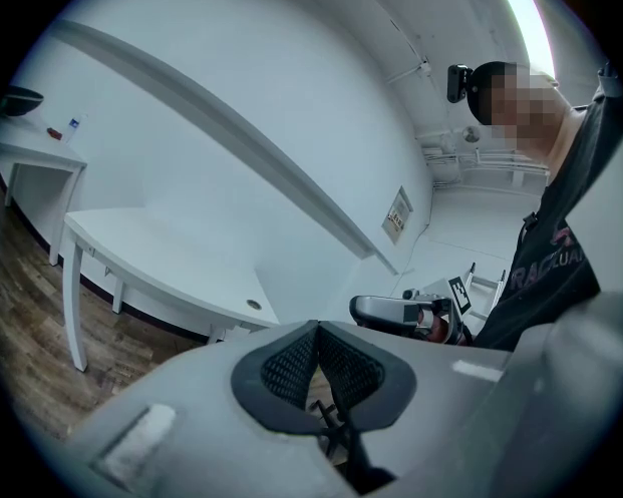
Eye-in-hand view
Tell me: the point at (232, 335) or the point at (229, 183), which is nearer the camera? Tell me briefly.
The point at (229, 183), it seems.
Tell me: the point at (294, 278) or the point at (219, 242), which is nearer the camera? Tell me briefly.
The point at (219, 242), it seems.
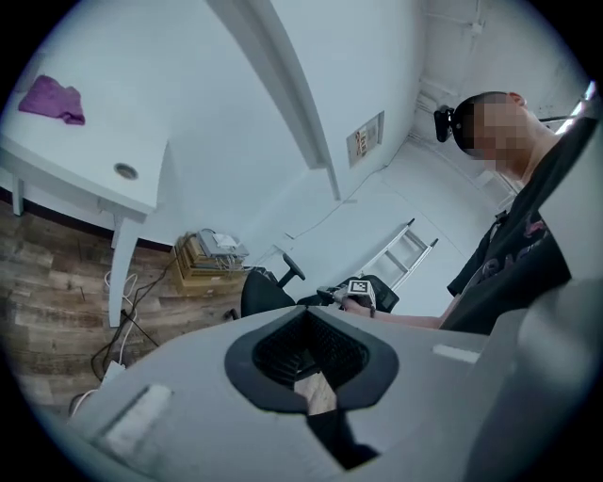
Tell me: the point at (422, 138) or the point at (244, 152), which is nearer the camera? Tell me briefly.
The point at (244, 152), it seems.
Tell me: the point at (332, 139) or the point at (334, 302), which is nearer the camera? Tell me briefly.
The point at (334, 302), it seems.
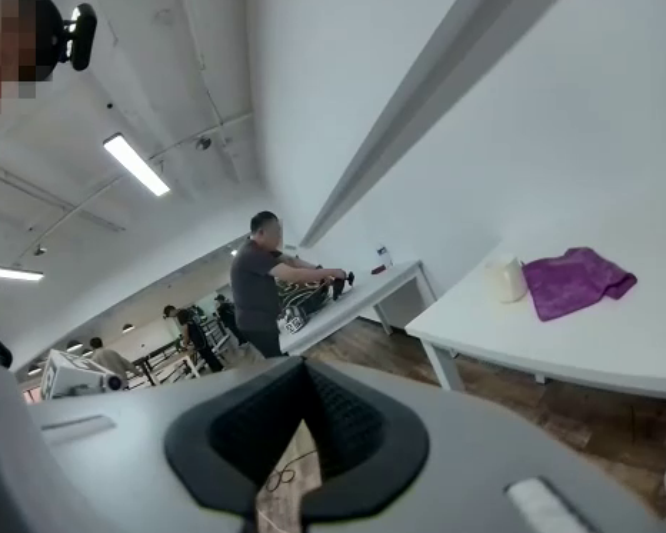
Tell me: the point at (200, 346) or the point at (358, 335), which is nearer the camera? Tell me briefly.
The point at (358, 335), it seems.
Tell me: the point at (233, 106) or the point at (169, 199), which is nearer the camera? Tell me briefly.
The point at (233, 106), it seems.
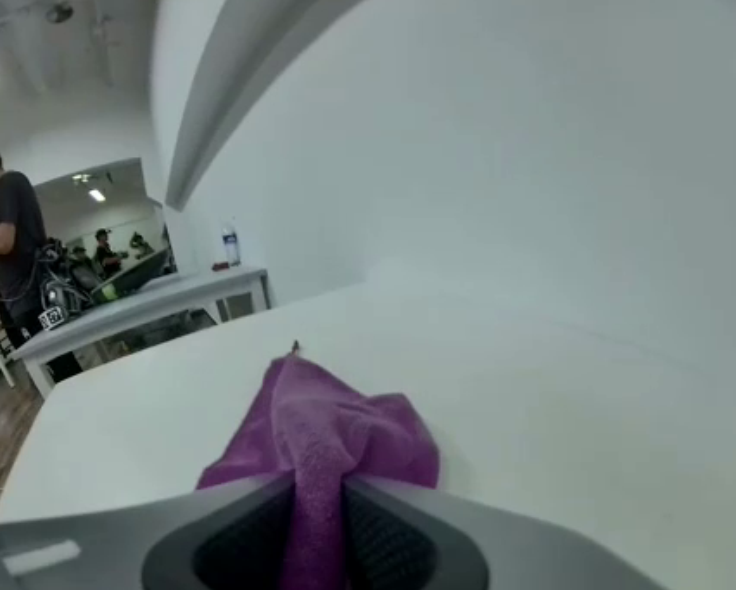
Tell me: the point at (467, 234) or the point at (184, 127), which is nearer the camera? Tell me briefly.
The point at (467, 234), it seems.
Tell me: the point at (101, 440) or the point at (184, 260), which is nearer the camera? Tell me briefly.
The point at (101, 440), it seems.
